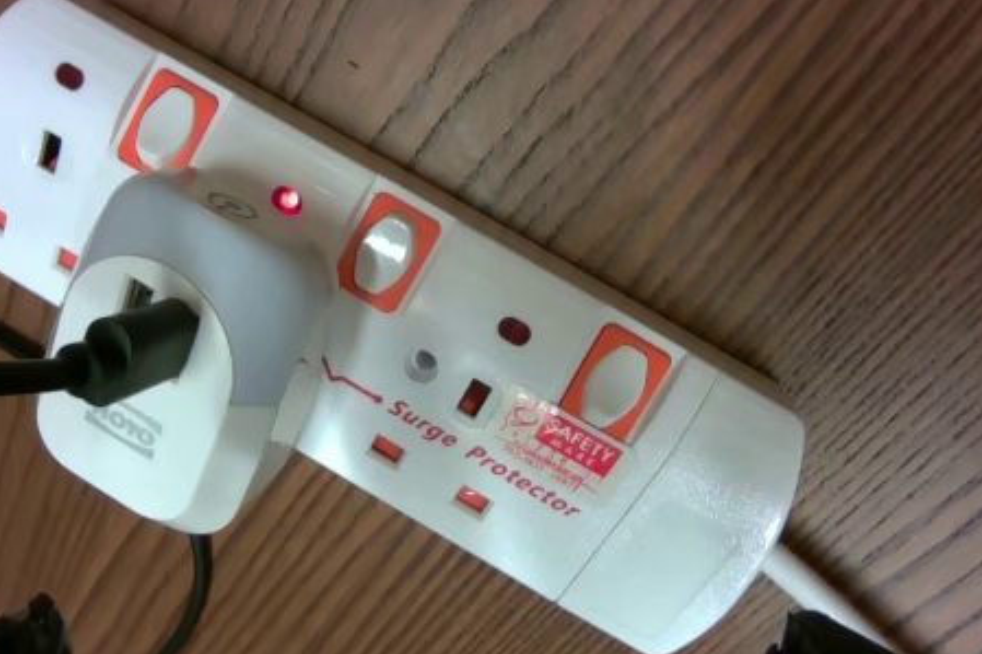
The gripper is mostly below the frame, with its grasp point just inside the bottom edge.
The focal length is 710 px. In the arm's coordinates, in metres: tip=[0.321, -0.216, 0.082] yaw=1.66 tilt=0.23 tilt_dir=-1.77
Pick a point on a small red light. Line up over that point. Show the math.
Small red light: pixel (283, 197)
Going straight down, the gripper lands at: (502, 445)
Offset right in the image ≈ -0.048 m
Offset up in the image ≈ 0.050 m
Image right, in the arm's axes = (cos(yaw), sin(yaw)) = (cos(1.66), sin(1.66)) = (-0.089, 0.996)
Image up, in the arm's axes = (-sin(yaw), cos(yaw)) = (-0.996, -0.089)
Move = offset right · image right + offset up · image up = -0.048 · (-0.089, 0.996) + 0.050 · (-0.996, -0.089) = (-0.046, -0.052) m
New position = tip + move = (0.321, -0.216) + (-0.046, -0.052) = (0.275, -0.268) m
Length of the move = √((-0.046)² + (-0.052)²) = 0.069 m
Already lined up (within 0.02 m)? 0.069 ≥ 0.02, so no
